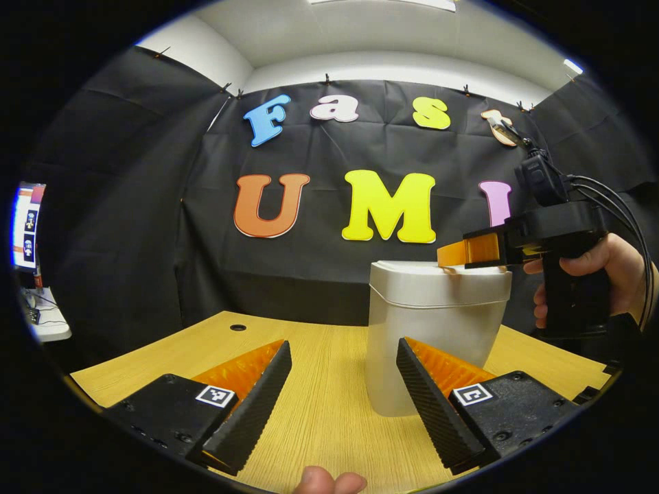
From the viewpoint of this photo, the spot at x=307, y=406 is 0.264 meters away.
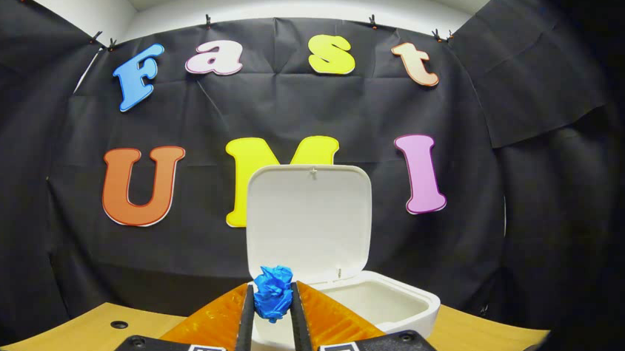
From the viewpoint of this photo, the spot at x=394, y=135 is 0.728 meters away.
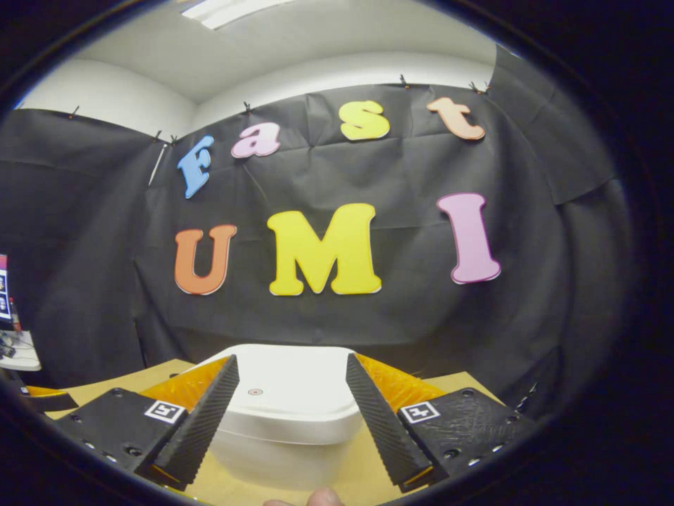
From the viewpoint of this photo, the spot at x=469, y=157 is 0.611 meters away.
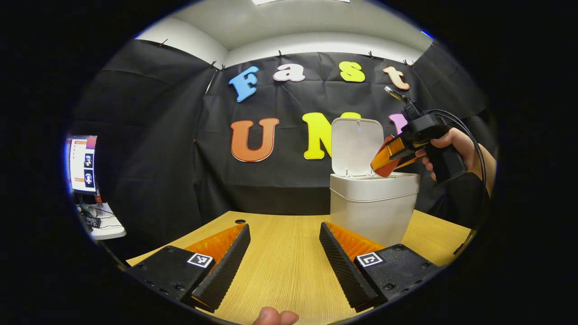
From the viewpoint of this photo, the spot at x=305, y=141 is 0.749 meters away.
